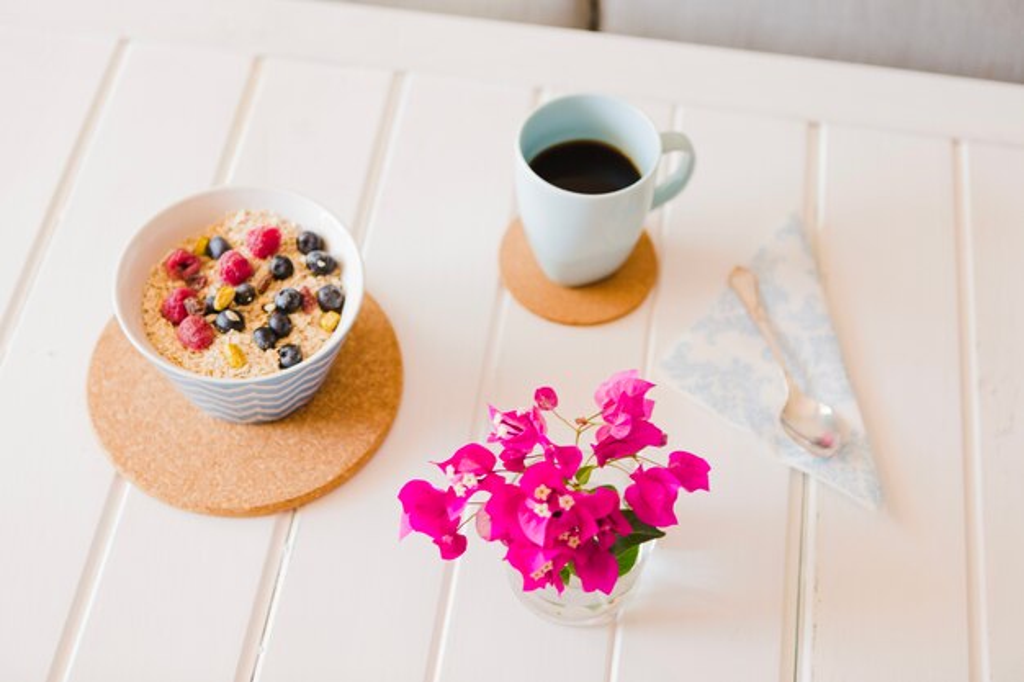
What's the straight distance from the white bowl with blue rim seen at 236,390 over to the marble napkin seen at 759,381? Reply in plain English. The actual distance between the white bowl with blue rim seen at 236,390 and the marble napkin seen at 759,381 is close to 31.4cm.
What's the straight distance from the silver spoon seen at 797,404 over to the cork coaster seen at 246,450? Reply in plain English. The actual distance between the silver spoon seen at 797,404 and the cork coaster seen at 246,450 is close to 32.5cm.
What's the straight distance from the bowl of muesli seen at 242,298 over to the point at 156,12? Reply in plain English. The actual distance between the bowl of muesli seen at 242,298 and the point at 156,12 is close to 29.8cm.
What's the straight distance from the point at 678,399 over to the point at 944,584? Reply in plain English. The actual distance between the point at 678,399 and the point at 944,584 is close to 18.7cm.
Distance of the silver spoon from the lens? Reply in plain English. The camera sees the silver spoon at a depth of 104.3cm.
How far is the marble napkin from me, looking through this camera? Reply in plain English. The marble napkin sits 106.0cm from the camera.
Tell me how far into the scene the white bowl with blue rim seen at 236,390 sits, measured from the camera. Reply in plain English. The camera sees the white bowl with blue rim seen at 236,390 at a depth of 97.2cm.
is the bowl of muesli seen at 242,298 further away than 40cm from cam Yes
